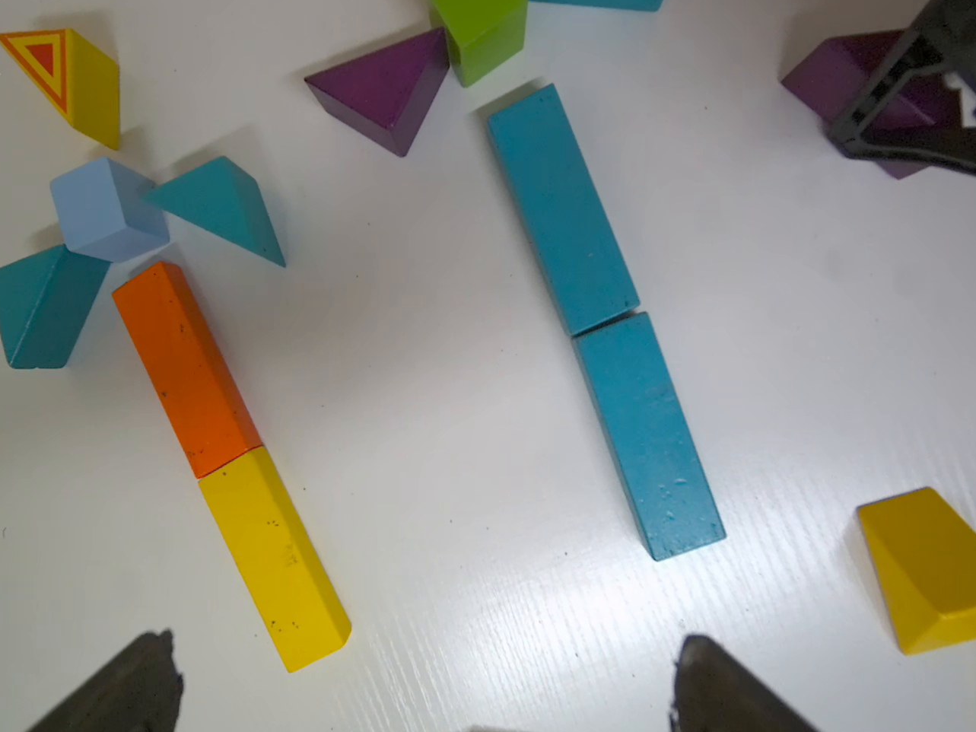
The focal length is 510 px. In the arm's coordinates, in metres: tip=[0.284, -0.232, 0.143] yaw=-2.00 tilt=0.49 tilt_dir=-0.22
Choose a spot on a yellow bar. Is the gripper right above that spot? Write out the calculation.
Yellow bar: pixel (277, 558)
Going straight down, the gripper lands at: (458, 497)
Gap right in the picture ~ -0.079 m
Gap up in the picture ~ -0.024 m
Picture right, in the arm's axes = (cos(yaw), sin(yaw)) = (cos(-2.00), sin(-2.00)) = (-0.416, -0.909)
Picture up, in the arm's axes = (-sin(yaw), cos(yaw)) = (0.909, -0.416)
Move = gap right * picture right + gap up * picture up = -0.079 * (-0.416, -0.909) + (-0.024) * (0.909, -0.416) = (0.011, 0.082) m
New position = tip + move = (0.284, -0.232) + (0.011, 0.082) = (0.295, -0.150) m
Length of the move = sqrt(0.011**2 + 0.082**2) = 0.083 m
Lined up (within 0.02 m)? 0.083 >= 0.02, so no
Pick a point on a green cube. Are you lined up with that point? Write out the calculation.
Green cube: pixel (475, 4)
Going straight down, the gripper lands at: (458, 497)
Gap right in the picture ~ 0.008 m
Gap up in the picture ~ 0.179 m
Picture right, in the arm's axes = (cos(yaw), sin(yaw)) = (cos(-2.00), sin(-2.00)) = (-0.416, -0.909)
Picture up, in the arm's axes = (-sin(yaw), cos(yaw)) = (0.909, -0.416)
Move = gap right * picture right + gap up * picture up = 0.008 * (-0.416, -0.909) + 0.179 * (0.909, -0.416) = (0.159, -0.082) m
New position = tip + move = (0.284, -0.232) + (0.159, -0.082) = (0.443, -0.314) m
Length of the move = sqrt(0.159**2 + (-0.082)**2) = 0.179 m
Lined up (within 0.02 m)? 0.179 >= 0.02, so no
